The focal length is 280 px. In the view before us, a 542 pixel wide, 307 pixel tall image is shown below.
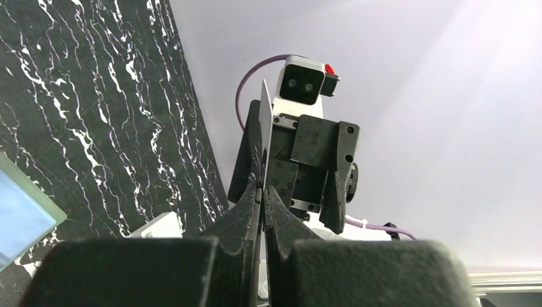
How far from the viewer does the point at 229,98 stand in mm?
782

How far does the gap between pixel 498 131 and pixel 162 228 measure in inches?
30.56

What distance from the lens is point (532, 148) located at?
637mm

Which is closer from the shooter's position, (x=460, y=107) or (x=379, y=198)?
(x=460, y=107)

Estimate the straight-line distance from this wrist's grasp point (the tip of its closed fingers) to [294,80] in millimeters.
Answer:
172

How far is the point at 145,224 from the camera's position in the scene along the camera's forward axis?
50.2 centimetres

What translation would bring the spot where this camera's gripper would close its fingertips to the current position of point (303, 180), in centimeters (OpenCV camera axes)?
(3.9, 0.6, 11.9)

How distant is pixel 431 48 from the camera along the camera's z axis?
24.84 inches

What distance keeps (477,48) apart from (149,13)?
743 mm

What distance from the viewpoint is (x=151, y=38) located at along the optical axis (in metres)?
0.62

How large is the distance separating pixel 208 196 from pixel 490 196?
0.73m

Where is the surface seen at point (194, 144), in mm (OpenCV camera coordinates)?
(-186, -31, 719)

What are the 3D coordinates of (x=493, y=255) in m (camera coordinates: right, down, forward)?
(0.624, 0.273, 0.749)

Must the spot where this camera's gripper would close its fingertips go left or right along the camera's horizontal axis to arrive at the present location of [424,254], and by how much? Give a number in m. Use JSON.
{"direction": "right", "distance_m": 0.021}

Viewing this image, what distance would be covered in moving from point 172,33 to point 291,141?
1.929 feet

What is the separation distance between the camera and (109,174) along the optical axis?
445 millimetres

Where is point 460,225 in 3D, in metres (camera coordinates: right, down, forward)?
(0.527, 0.188, 0.739)

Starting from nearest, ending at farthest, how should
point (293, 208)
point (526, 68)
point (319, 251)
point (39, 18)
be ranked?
point (319, 251)
point (293, 208)
point (39, 18)
point (526, 68)

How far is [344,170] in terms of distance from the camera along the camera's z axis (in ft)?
0.82

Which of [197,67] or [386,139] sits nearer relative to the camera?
[386,139]

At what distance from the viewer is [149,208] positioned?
0.52m

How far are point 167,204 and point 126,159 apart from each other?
5.25 inches

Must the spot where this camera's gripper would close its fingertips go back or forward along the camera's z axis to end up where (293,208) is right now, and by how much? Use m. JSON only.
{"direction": "forward", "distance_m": 0.115}

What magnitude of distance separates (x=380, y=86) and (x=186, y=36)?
536mm

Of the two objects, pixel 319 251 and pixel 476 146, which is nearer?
pixel 319 251

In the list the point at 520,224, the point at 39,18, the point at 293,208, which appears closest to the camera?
the point at 293,208

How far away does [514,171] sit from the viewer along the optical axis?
66.2 centimetres
